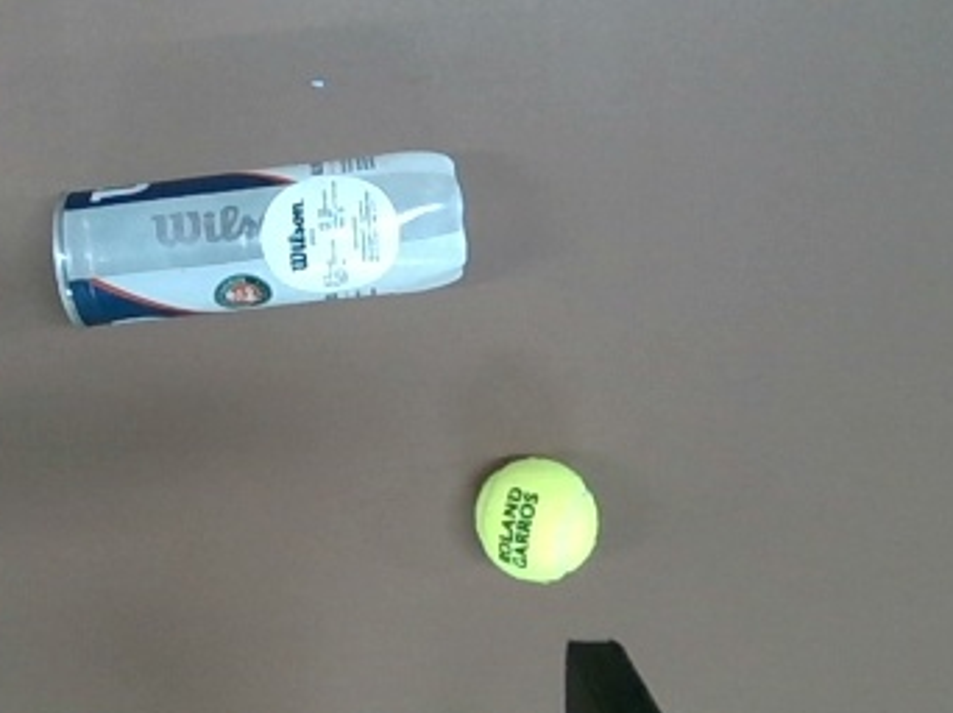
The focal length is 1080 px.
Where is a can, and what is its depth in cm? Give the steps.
Pixel: (344, 229)
Endpoints: (57, 261), (464, 215)
Apparent size = √((464 − 57)² + (261 − 215)²) = 410 px
Physical size ≈ 20.9 cm
Depth = focal length × physical size ÷ apparent size = 1080 × 20.9 ÷ 410 = 55.1 cm
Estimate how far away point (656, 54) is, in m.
0.599
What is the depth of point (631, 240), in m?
0.619
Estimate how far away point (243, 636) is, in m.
0.667
